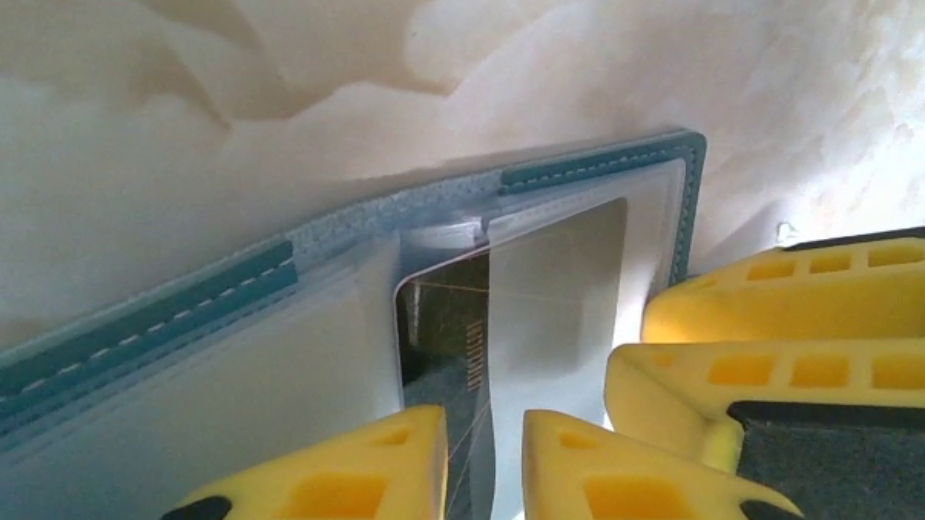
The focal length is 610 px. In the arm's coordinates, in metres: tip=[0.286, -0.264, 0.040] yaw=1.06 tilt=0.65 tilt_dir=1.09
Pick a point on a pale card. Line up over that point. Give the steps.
Pale card: pixel (560, 290)
Spot straight below the gripper: (416, 368)
Offset right in the image ≈ 0.035 m
Offset up in the image ≈ 0.003 m
Image right, in the arm's axes = (cos(yaw), sin(yaw)) = (cos(1.06), sin(1.06)) = (0.489, 0.872)
Image up, in the arm's axes = (-sin(yaw), cos(yaw)) = (-0.872, 0.489)
Move = offset right × image right + offset up × image up = 0.035 × (0.489, 0.872) + 0.003 × (-0.872, 0.489) = (0.014, 0.032) m
Target = tip + move = (0.286, -0.264) + (0.014, 0.032) = (0.300, -0.232) m
Length of the move = √(0.014² + 0.032²) = 0.035 m
Lined up already (within 0.02 m)? 0.035 ≥ 0.02, so no
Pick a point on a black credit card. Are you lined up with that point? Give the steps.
Black credit card: pixel (445, 336)
Spot straight below the gripper: (416, 368)
Offset right in the image ≈ 0.006 m
Offset up in the image ≈ 0.003 m
Image right, in the arm's axes = (cos(yaw), sin(yaw)) = (cos(1.06), sin(1.06)) = (0.489, 0.872)
Image up, in the arm's axes = (-sin(yaw), cos(yaw)) = (-0.872, 0.489)
Move = offset right × image right + offset up × image up = 0.006 × (0.489, 0.872) + 0.003 × (-0.872, 0.489) = (0.000, 0.007) m
Target = tip + move = (0.286, -0.264) + (0.000, 0.007) = (0.286, -0.257) m
Length of the move = √(0.000² + 0.007²) = 0.007 m
Lined up (within 0.02 m)? 0.007 < 0.02, so yes
